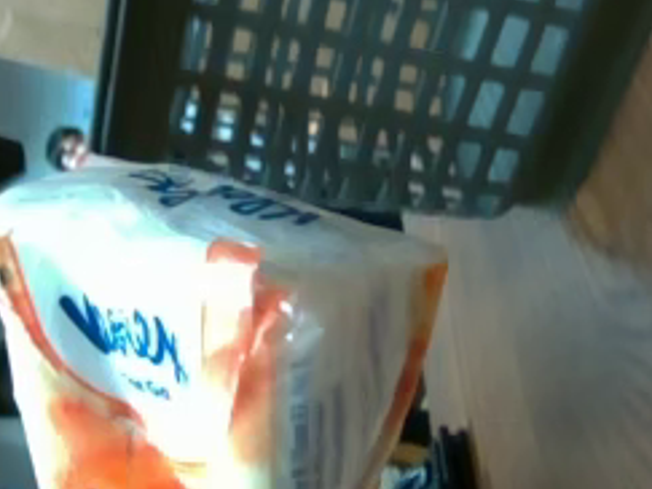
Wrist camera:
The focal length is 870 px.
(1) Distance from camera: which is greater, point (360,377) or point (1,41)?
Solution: point (1,41)
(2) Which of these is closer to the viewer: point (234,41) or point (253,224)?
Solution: point (253,224)
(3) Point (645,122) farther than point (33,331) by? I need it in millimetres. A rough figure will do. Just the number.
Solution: 358
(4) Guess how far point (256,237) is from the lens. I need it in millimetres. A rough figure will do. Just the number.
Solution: 87
